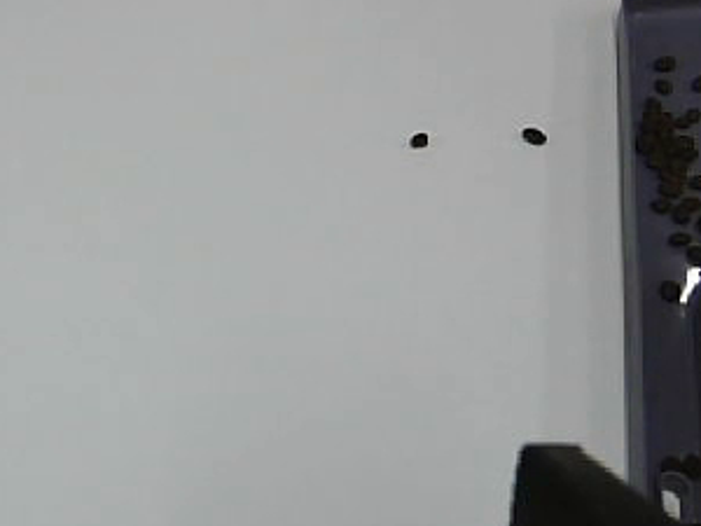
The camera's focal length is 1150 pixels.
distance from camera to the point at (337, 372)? approx. 19.5 in
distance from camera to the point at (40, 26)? approx. 24.8 in
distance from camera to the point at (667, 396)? approx. 19.3 in
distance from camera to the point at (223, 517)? approx. 17.6 in
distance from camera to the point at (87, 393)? approx. 18.9 in
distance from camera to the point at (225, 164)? approx. 22.5 in
